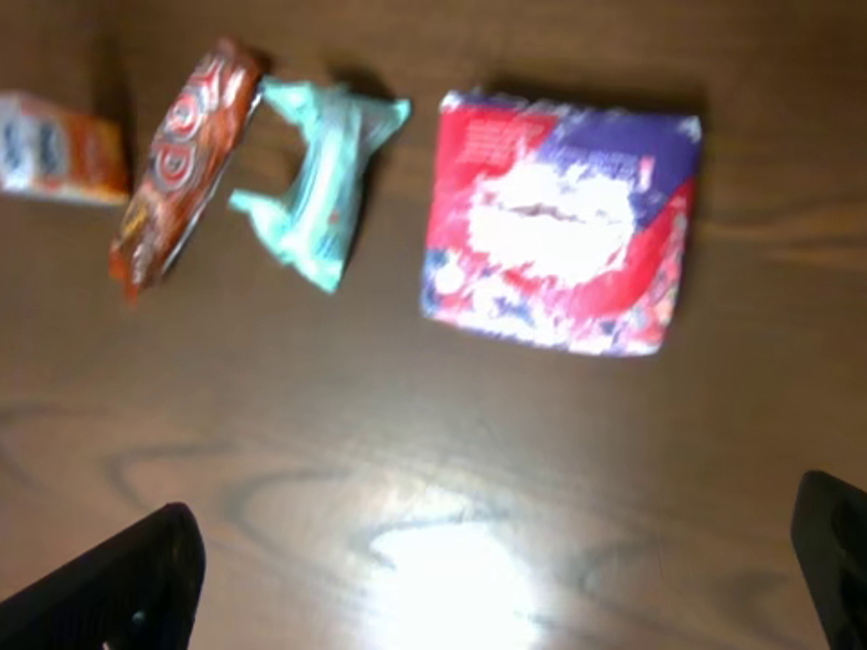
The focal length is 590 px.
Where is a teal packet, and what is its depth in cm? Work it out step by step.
Location: (300, 219)
Edge pixels: (271, 252), (340, 88)
Size in the image = √((340 - 271)² + (252 - 88)²) = 178 px
True size ≈ 10.2 cm
Depth = focal length · true size / size in the image = 590 · 10.2 / 178 = 33.8 cm
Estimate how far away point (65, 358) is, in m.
0.416
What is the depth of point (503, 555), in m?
0.368
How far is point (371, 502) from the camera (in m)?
0.382
